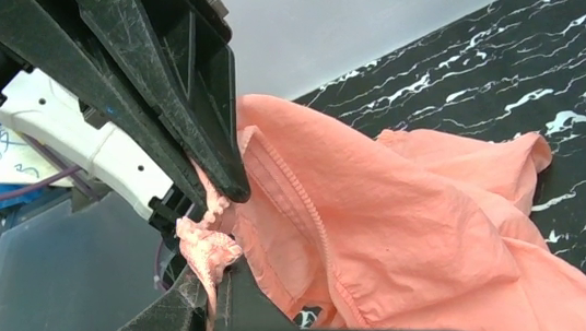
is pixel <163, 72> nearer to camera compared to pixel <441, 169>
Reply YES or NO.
YES
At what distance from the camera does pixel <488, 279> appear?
around 36.7 centimeters
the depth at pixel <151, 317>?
around 8.7 centimeters
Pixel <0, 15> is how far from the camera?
around 14.2 centimeters
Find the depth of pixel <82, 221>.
around 78.9 centimeters
